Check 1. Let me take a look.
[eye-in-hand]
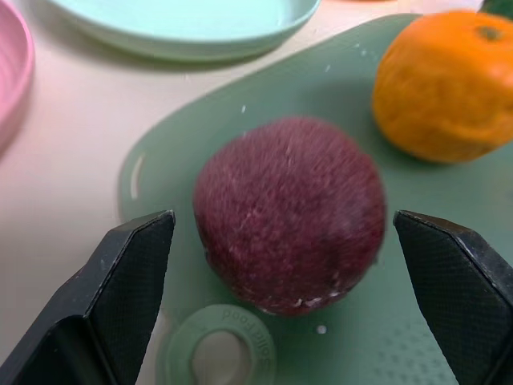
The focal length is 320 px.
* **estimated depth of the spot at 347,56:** 22 cm
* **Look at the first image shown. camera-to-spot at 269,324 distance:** 11 cm
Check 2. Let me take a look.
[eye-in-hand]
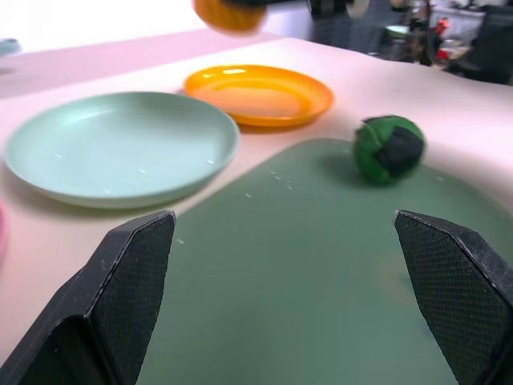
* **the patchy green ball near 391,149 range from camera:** 25 cm
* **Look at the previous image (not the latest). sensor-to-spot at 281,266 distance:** 8 cm
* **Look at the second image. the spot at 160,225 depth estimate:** 9 cm
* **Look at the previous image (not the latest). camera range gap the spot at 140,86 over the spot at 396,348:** 7 cm
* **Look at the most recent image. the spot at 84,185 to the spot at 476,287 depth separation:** 19 cm
